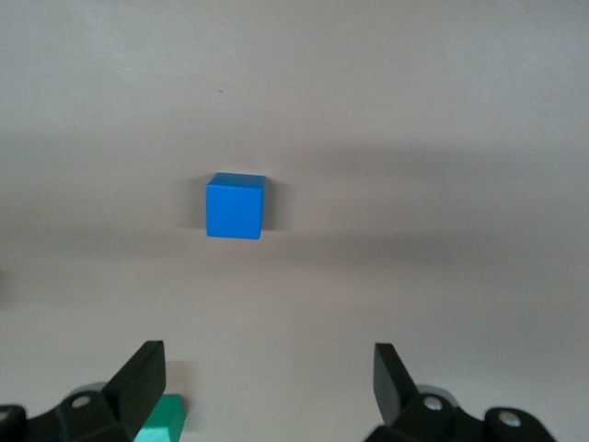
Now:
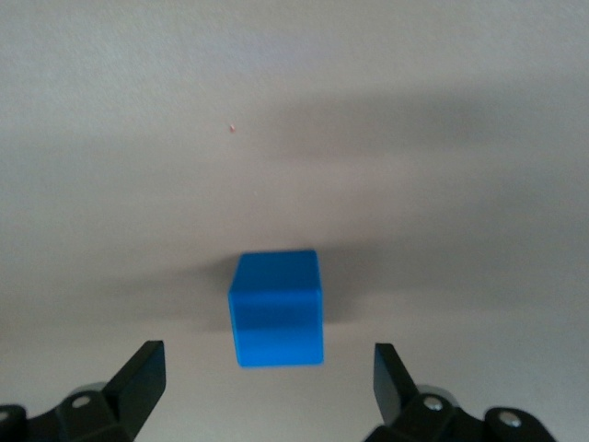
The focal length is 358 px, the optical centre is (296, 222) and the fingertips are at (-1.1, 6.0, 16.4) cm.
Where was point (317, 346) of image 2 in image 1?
[257, 226]
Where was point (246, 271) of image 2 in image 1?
[218, 178]
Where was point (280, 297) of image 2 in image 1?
[238, 190]
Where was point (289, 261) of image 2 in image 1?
[247, 178]
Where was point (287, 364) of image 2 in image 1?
[237, 236]
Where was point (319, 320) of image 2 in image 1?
[260, 209]
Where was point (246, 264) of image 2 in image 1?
[219, 176]
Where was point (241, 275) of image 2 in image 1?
[215, 179]
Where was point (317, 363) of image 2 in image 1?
[255, 238]
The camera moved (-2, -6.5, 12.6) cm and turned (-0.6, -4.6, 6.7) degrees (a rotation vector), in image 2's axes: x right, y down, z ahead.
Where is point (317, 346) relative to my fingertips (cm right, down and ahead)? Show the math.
In image 1: (257, 226)
Lens distortion: small
Corrected for the turn = (257, 226) rotated by (0.6, 4.6, -6.7) degrees = (286, 225)
Disparity in y = 225 − 346 = -121 px
Pixels from centre = 225 − 222 = 3 px
Depth = (focal length × move down − pixels from centre × move ahead) / disparity = (358 × (-6.5) − 3 × 12.6) / (-121) = (-2327 − 37.8) / (-121) = -2364.8 / (-121) = 19.5 cm
Right of the camera = (x − centre x) × depth / focal length = (317 − 296) × 19.5 / 358 = 1.1 cm
Down from the camera = (y − centre y) × depth / focal length = (346 − 222) × 19.5 / 358 = 6.8 cm
Offset = (right, down, depth) − fingertips = (1.1, 6.8, 19.5) − (-1.1, 6.0, 16.4) = (2.2, 0.8, 3.1) cm
Between the fingers? no
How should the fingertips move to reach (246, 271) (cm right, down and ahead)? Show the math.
In image 1: (218, 178)
Lens distortion: small
Corrected for the turn = (218, 178) rotated by (0.6, 4.6, -6.7) degrees = (243, 182)
Disparity in y = 182 − 271 = -89 px
Pixels from centre = 182 − 222 = -40 px
Depth = (focal length × move down − pixels from centre × move ahead) / disparity = (358 × (-6.5) − (-40) × 12.6) / (-89) = (-2327 − (-504)) / (-89) = -1823 / (-89) = 20.5 cm
Right of the camera = (x − centre x) × depth / focal length = (246 − 296) × 20.5 / 358 = -2.9 cm
Down from the camera = (y − centre y) × depth / focal length = (271 − 222) × 20.5 / 358 = 2.8 cm
Offset = (right, down, depth) − fingertips = (-2.9, 2.8, 20.5) − (-1.1, 6.0, 16.4) = (-1.8, -3.2, 4.1) cm
Between the fingers? no
